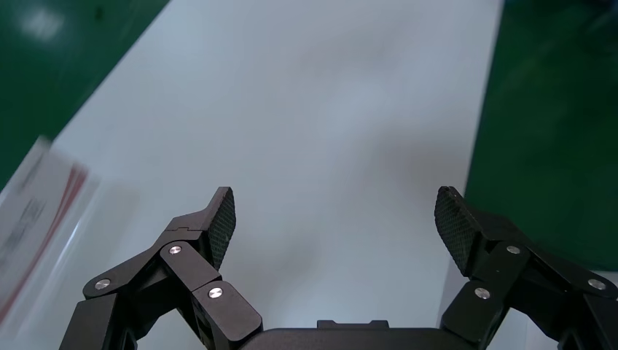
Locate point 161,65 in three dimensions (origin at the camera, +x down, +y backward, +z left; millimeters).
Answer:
(-158, -439, 207)

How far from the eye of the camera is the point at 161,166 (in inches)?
15.62

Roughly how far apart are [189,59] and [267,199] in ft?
0.757

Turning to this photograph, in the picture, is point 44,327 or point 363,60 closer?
point 44,327

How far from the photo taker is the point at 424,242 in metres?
0.474

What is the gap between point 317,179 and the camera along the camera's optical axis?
45.1cm

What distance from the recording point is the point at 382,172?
48.3 cm

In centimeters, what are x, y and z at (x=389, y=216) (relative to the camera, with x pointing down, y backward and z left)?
(5.6, -46.7, -11.7)

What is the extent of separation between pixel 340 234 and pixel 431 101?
11.20 inches

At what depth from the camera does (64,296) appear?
1.102 ft

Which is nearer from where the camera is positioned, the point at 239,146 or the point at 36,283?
the point at 36,283

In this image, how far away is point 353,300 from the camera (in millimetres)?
421

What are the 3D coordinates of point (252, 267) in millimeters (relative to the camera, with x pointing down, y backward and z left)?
(111, -398, 72)

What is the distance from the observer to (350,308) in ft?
1.364

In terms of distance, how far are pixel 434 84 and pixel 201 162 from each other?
0.409 m

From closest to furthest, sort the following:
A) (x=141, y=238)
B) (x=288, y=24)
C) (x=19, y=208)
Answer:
(x=19, y=208) → (x=141, y=238) → (x=288, y=24)

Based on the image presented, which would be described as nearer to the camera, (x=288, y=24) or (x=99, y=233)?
(x=99, y=233)

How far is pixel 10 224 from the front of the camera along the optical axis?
0.279 meters

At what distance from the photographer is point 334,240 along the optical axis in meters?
0.435

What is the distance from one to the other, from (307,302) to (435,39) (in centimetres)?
50.6

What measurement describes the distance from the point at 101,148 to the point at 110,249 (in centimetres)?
12.3

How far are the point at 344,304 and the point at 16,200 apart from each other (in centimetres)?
36.6

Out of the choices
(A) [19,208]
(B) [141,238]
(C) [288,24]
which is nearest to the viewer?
(A) [19,208]
